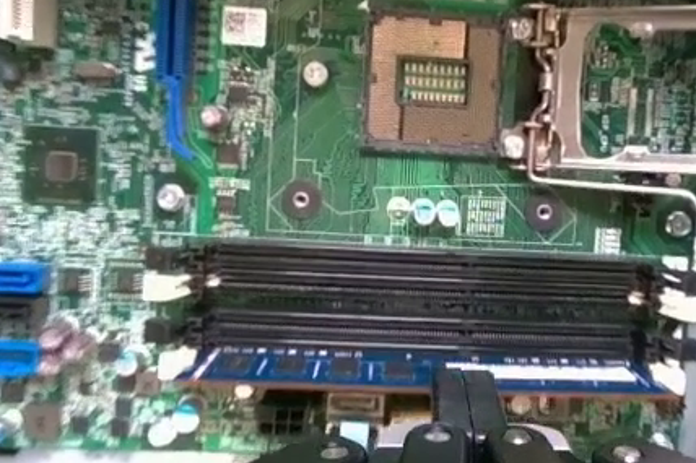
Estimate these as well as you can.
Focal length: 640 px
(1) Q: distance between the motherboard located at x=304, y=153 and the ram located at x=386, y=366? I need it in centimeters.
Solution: I'd say 6.8 centimeters.
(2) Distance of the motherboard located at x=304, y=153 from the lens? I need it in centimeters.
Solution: It's 19.5 centimeters away.
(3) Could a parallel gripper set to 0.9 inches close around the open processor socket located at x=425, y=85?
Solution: no
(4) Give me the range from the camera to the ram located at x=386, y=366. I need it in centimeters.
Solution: Approximately 18.6 centimeters.
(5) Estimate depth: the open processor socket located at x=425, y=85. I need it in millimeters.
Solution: Roughly 195 millimeters.
